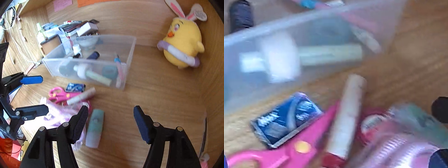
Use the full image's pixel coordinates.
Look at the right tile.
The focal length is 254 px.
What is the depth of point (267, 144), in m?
0.174
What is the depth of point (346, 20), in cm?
17.9
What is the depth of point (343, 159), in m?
0.162
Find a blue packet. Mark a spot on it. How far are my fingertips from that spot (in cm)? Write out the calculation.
Where the fingertips would meet: pixel (328, 147), depth ~ 13.1 cm
Blue packet: pixel (287, 120), depth ~ 18.6 cm
Ahead = object depth - fingertip depth = 18.6 - 13.1 = 5.5 cm
Right of the fingertips ~ -3.1 cm
Down from the fingertips ~ -0.6 cm
Total distance = sqrt(ahead**2 + right**2 + down**2) = sqrt(5.5**2 + (-3.1)**2 + (-0.6)**2) = 6.3 cm
